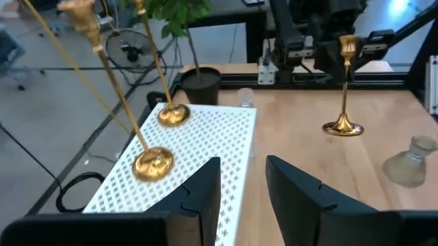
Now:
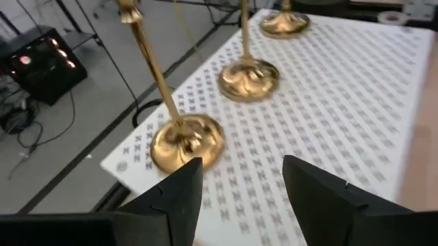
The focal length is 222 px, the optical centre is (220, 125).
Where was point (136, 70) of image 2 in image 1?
[51, 146]
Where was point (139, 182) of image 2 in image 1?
out of view
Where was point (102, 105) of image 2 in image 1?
[11, 196]
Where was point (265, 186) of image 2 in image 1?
hidden
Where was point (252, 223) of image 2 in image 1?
out of view
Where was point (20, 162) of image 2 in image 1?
out of view
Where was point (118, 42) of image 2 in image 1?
[22, 119]
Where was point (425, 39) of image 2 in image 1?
[252, 114]
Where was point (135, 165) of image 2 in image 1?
out of view
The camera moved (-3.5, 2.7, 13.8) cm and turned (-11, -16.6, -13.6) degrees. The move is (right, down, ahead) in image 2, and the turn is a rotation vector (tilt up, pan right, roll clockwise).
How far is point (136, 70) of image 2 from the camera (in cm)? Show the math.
Same point in image 1: (51, 146)
Lens distortion: small
With the camera's turn undone = (51, 146) rotated by (11, 16.6, 13.6) degrees = (139, 75)
Parallax in y = 75 - 70 = 5 px, too small to triangulate
Estimated depth ≈ 209.8 cm
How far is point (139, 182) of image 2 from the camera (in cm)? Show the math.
Same point in image 1: out of view, so can't triangulate
Estimated depth ≈ 18.2 cm
